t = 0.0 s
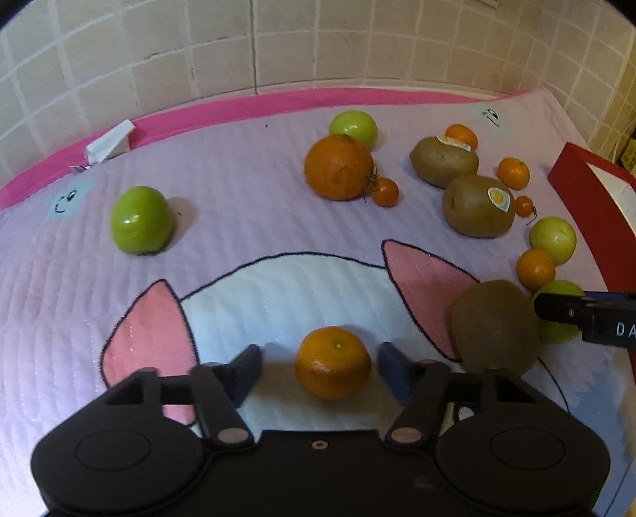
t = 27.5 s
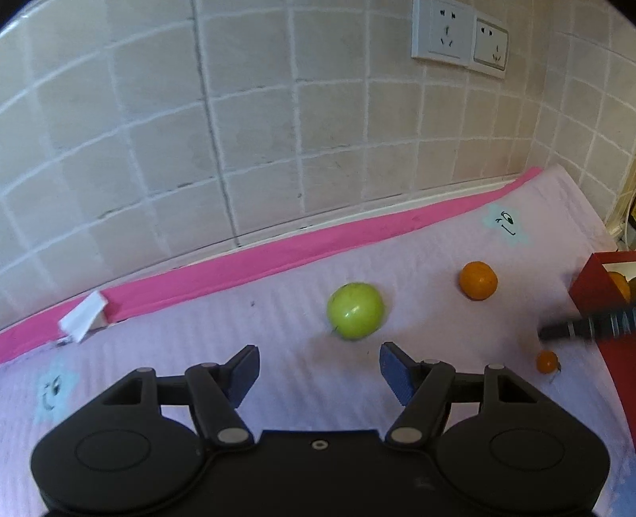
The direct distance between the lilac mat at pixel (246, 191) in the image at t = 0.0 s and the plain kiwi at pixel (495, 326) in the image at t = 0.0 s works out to 0.21 m.
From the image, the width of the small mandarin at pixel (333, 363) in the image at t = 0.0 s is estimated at 0.04 m.
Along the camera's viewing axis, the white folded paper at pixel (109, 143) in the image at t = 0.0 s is 0.24 m out.
